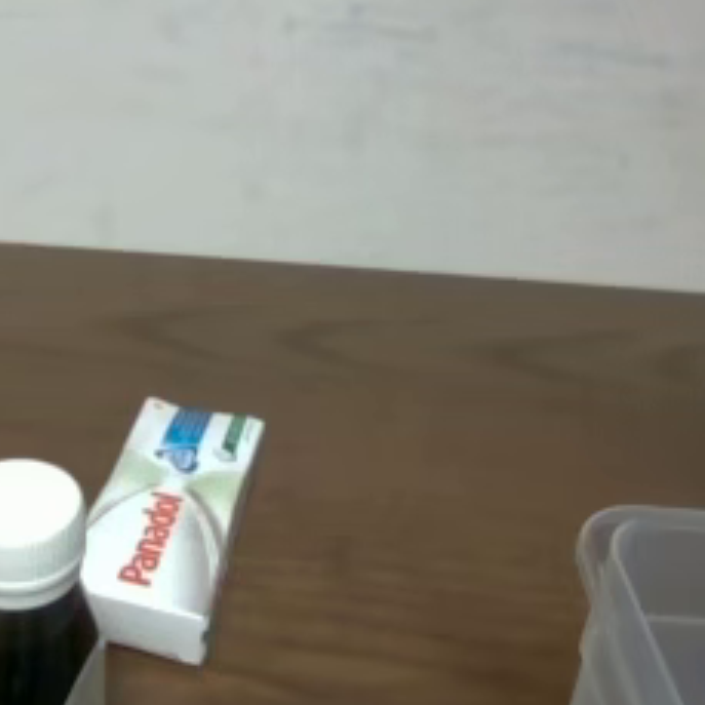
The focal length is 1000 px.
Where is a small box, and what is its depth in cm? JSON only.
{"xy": [177, 487], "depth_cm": 36.7}
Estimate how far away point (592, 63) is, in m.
0.551
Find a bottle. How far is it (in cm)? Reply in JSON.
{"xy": [20, 694], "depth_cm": 22.4}
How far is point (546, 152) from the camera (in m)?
0.578
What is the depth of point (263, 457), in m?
0.441
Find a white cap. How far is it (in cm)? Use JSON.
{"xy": [20, 497], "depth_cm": 22.0}
